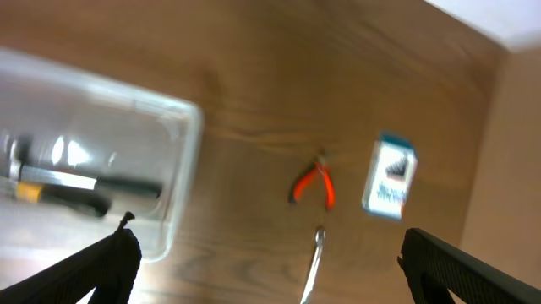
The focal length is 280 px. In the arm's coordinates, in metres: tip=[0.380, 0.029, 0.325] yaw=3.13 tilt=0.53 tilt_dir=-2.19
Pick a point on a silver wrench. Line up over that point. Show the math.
Silver wrench: at (319, 233)
Spot straight below the gripper: (198, 172)
Offset right in the picture ≈ 0.207 m
Offset up in the picture ≈ -0.111 m
Picture right, in the arm's axes = (cos(yaw), sin(yaw)) = (cos(3.13), sin(3.13)) = (-1.000, 0.012)
Picture up, in the arm's axes = (-sin(yaw), cos(yaw)) = (-0.012, -1.000)
Move = offset right * picture right + offset up * picture up = 0.207 * (-1.000, 0.012) + (-0.111) * (-0.012, -1.000) = (-0.206, 0.113) m
New position = tip + move = (0.380, 0.029) + (-0.206, 0.113) = (0.174, 0.142) m
Length of the move = sqrt((-0.206)^2 + 0.113^2) = 0.235 m
Lined up already (within 0.02 m)? 0.235 >= 0.02, so no
